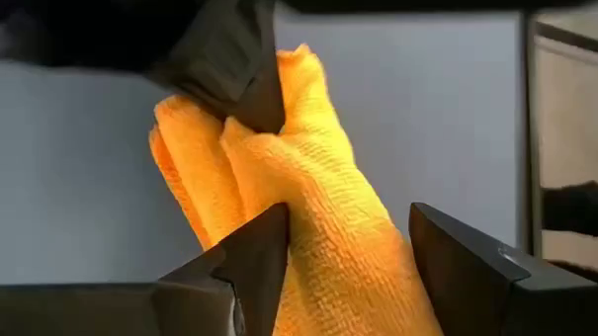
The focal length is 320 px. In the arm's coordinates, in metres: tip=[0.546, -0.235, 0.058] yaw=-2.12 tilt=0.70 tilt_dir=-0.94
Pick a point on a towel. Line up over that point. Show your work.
Towel: at (326, 228)
Going straight down, the gripper lands at: (348, 218)
Gap right in the image ≈ -0.010 m
Gap up in the image ≈ -0.004 m
Image right, in the arm's axes = (cos(yaw), sin(yaw)) = (cos(-2.12), sin(-2.12)) = (-0.522, -0.853)
Image up, in the arm's axes = (-sin(yaw), cos(yaw)) = (0.853, -0.522)
Move = gap right · image right + gap up · image up = -0.010 · (-0.522, -0.853) + (-0.004) · (0.853, -0.522) = (0.002, 0.011) m
Goal = tip + move = (0.546, -0.235) + (0.002, 0.011) = (0.548, -0.224) m
Distance to move = √(0.002² + 0.011²) = 0.011 m
Already lined up (within 0.02 m)? 0.011 < 0.02, so yes
